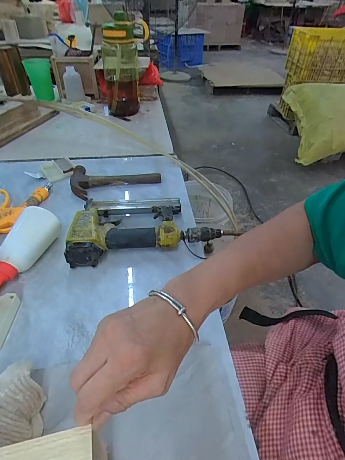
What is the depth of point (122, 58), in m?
0.788
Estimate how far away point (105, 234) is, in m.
0.447
